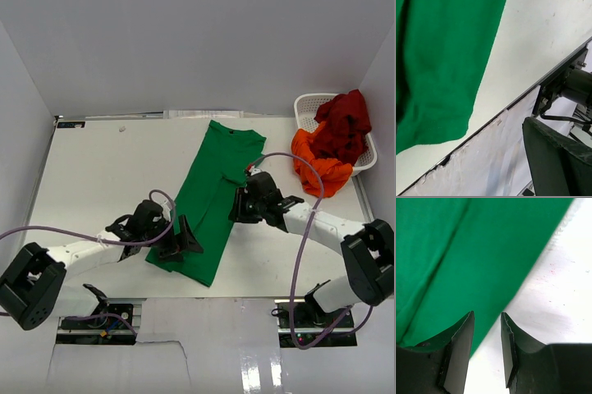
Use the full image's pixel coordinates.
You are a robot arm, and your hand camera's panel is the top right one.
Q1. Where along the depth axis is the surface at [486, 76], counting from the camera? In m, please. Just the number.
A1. 0.248

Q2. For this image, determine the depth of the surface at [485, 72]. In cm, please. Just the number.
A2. 24.3

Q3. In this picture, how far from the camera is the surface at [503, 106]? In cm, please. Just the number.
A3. 32.0

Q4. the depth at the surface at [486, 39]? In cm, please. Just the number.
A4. 20.5

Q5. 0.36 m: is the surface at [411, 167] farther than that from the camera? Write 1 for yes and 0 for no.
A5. 0

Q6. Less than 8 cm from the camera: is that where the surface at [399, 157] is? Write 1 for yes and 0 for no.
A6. 0

